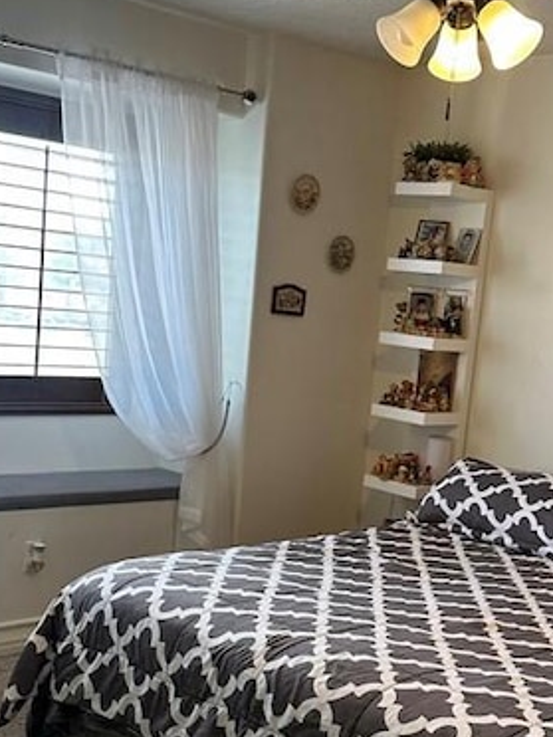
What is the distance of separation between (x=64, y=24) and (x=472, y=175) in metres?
1.72

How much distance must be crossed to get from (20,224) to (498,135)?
1992 mm

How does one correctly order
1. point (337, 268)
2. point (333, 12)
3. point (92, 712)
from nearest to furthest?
point (92, 712) < point (333, 12) < point (337, 268)

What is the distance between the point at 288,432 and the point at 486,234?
119 cm

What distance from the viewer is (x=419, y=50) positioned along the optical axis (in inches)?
110

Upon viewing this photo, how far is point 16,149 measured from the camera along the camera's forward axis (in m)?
4.52

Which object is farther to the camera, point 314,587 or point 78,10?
point 78,10

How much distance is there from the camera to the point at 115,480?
4736mm

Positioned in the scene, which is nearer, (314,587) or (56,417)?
(314,587)

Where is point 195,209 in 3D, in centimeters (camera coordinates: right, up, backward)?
(-31, 62, -452)

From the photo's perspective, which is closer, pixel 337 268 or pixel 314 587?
pixel 314 587

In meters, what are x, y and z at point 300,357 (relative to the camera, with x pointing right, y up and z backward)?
(0.10, 0.04, -4.92)

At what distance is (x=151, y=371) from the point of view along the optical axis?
4.51 meters

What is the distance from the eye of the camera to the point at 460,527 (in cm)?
423

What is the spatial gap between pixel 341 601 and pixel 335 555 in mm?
528

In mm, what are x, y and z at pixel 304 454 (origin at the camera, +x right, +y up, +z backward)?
(124, -385, -5008)

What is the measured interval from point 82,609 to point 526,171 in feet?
8.61

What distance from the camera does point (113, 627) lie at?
3145mm

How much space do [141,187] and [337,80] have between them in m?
1.05

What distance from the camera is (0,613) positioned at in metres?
4.27

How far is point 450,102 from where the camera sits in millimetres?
4936

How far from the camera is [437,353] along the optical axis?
4919 millimetres

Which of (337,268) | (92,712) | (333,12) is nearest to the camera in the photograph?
(92,712)
